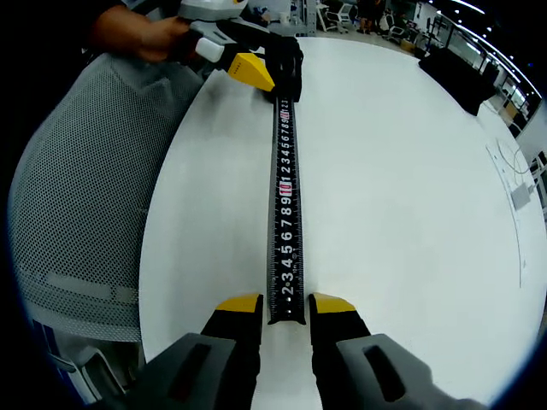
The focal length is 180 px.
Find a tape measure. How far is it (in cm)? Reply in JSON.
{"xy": [285, 255], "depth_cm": 12.5}
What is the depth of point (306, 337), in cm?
11.2
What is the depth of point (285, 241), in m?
0.130
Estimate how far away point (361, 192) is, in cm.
15.3
